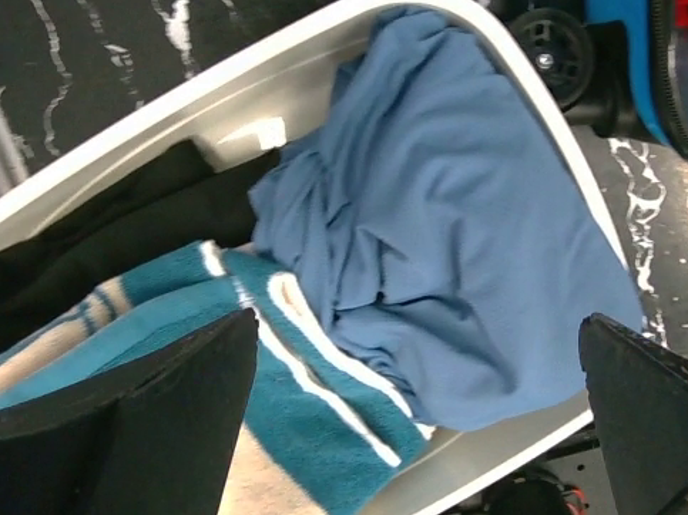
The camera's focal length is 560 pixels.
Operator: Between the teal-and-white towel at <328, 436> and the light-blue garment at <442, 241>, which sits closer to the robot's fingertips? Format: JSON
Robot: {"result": "light-blue garment"}
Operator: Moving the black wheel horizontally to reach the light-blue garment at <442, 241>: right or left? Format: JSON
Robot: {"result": "left"}
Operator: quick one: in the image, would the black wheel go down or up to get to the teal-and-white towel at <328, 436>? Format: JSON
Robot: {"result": "down"}
